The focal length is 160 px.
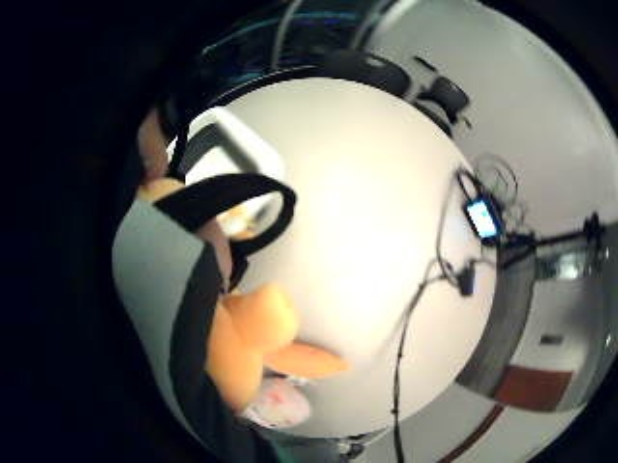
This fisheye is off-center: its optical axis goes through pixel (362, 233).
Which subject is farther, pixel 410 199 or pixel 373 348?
pixel 410 199

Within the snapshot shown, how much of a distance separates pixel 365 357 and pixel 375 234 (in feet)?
0.867

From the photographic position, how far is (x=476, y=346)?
346 mm

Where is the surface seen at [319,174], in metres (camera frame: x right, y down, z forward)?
(-0.093, -0.128, 0.322)

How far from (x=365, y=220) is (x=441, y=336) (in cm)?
35.4

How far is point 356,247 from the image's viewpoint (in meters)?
0.309

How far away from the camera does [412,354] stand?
28.9cm

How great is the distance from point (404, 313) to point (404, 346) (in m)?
0.083

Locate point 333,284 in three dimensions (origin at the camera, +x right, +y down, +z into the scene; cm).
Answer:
(-5.4, 9.4, 28.0)

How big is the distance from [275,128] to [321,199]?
25.4cm

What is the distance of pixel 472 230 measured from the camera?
1.415 ft

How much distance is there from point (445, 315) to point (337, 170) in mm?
444

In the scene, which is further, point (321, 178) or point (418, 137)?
point (418, 137)

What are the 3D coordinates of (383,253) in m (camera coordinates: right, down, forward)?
(0.043, 0.042, 0.323)

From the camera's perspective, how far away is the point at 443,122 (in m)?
1.235

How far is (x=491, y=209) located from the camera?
1.179 ft

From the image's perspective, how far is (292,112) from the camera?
1.117ft

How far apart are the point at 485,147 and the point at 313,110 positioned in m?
1.959

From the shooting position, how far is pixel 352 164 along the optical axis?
1.153 ft

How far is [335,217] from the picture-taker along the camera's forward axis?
12.25 inches

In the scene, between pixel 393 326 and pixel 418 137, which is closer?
pixel 393 326
